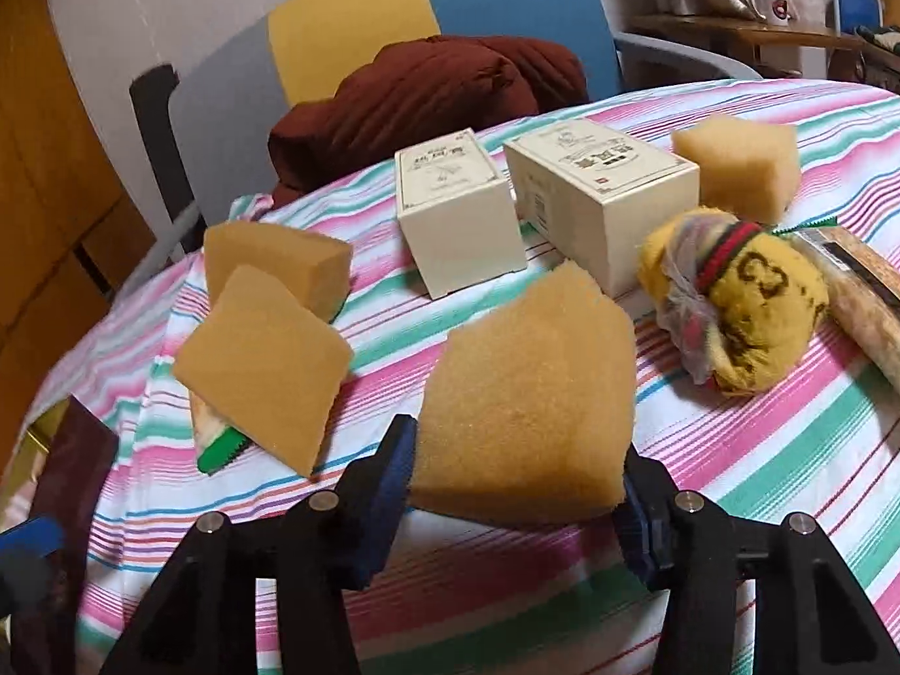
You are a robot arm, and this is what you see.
**Question:** Using the cloth at pixel (432,86) as the baseline, is the box at pixel (457,213) closer to the camera or farther from it?
**Answer:** closer

**Question:** Hey, can you tell me if the box at pixel (457,213) is narrower than 2 cm?
**Answer:** No

**Question:** Which is it in the photo: is the box at pixel (457,213) up or down from the cloth at pixel (432,86)?
**Answer:** down

